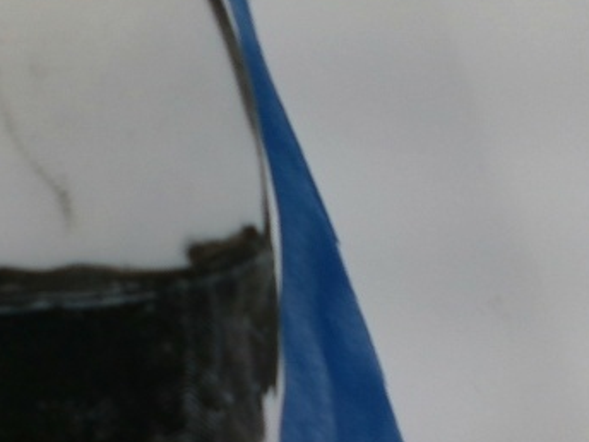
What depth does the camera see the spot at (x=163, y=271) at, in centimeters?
8.1 centimeters
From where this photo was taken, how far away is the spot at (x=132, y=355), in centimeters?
7.7 centimeters
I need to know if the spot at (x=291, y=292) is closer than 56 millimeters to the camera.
no
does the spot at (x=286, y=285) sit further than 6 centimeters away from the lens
yes
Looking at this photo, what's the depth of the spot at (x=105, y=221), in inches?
3.2 inches
